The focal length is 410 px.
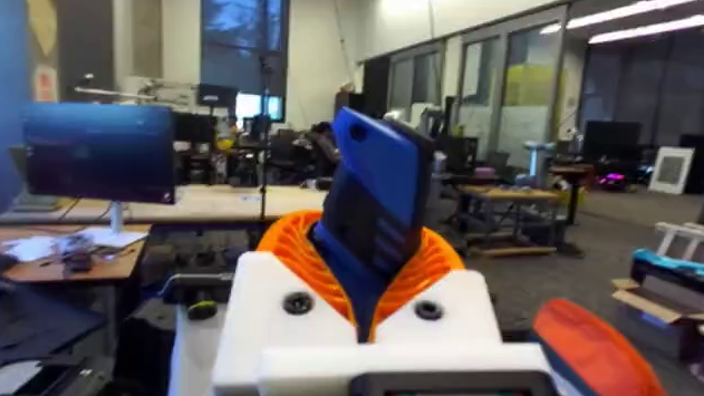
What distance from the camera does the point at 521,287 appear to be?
125.98 inches

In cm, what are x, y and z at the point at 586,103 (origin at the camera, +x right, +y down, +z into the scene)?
(358.3, -145.3, 617.1)

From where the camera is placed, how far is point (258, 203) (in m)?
2.336

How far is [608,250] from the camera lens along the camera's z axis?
440.1 centimetres

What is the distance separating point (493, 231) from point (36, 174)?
3762 mm

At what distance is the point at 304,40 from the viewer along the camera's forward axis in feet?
20.940

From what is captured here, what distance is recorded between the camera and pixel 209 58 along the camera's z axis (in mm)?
5769

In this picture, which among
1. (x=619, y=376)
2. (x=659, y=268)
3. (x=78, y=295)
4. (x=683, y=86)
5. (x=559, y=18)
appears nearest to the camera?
(x=619, y=376)

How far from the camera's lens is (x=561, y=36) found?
4.594 metres

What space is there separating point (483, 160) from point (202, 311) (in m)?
4.855

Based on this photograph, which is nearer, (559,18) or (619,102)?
(559,18)

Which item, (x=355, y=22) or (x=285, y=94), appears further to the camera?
(x=355, y=22)

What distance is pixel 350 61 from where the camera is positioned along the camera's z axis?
6.904 m

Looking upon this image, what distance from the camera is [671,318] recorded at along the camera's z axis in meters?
2.383

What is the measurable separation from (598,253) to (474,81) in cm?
264.9

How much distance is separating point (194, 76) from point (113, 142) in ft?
15.287

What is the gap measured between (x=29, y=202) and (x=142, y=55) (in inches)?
143.08

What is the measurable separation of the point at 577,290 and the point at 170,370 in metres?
3.575

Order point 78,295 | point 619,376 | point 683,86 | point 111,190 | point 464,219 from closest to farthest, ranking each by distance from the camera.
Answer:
point 619,376
point 78,295
point 111,190
point 464,219
point 683,86

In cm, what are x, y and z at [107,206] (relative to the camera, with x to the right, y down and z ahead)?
(-121.8, 4.4, 204.6)

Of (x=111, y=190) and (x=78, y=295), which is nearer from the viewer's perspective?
(x=78, y=295)

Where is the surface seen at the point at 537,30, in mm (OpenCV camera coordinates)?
(2216, -2006, 4820)

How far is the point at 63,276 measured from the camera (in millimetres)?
1271
